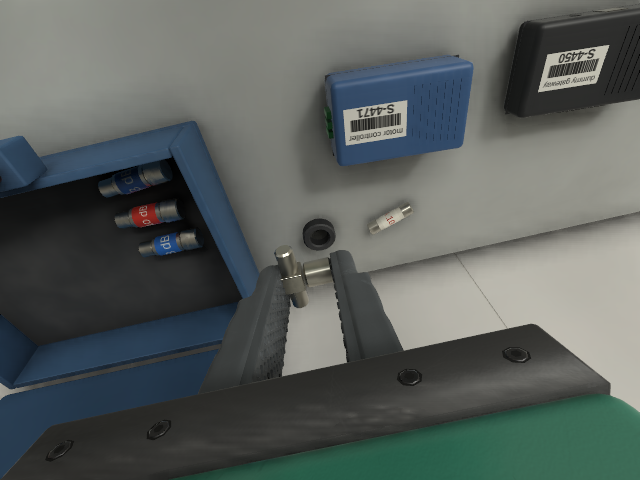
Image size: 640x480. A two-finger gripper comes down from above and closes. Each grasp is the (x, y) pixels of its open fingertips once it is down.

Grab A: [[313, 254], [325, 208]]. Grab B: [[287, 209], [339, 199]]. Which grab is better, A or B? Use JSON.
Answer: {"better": "A", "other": "misses"}

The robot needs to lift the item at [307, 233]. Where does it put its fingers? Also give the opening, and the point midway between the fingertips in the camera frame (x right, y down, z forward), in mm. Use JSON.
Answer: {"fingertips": [[294, 236], [343, 227]], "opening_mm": 56, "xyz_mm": [-1, -9, 370]}

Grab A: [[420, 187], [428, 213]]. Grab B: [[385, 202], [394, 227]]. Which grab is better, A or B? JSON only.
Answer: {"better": "B", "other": "misses"}

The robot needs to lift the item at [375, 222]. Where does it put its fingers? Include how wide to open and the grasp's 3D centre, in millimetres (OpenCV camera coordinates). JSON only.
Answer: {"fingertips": [[382, 204], [395, 226]], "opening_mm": 35, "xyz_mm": [76, -26, 368]}

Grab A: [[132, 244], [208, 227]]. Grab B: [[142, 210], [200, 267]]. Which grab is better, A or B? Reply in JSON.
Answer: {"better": "A", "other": "blocked"}

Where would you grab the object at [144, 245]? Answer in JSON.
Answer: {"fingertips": [[137, 246], [208, 233]]}

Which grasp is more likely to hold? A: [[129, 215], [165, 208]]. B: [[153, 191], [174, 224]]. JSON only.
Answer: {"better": "B", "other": "too_narrow"}

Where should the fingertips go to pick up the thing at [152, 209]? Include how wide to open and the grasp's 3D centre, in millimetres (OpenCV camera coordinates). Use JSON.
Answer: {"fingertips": [[143, 195], [161, 226]], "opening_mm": 35, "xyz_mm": [-160, -28, 318]}

